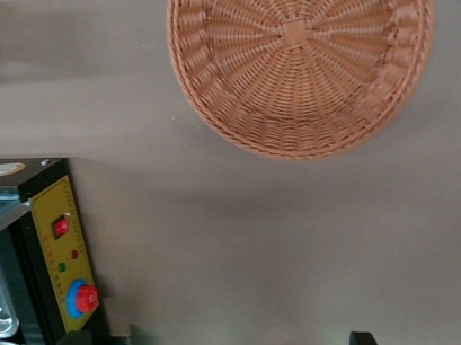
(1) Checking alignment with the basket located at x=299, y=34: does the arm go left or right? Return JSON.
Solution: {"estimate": "right"}
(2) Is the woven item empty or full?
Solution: Empty
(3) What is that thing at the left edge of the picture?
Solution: It's a black machine with a yellow control panel on its side.
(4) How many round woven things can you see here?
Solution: Just one
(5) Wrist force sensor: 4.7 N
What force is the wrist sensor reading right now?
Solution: 4.7 N
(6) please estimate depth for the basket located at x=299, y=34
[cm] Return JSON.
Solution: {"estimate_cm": 52.5}
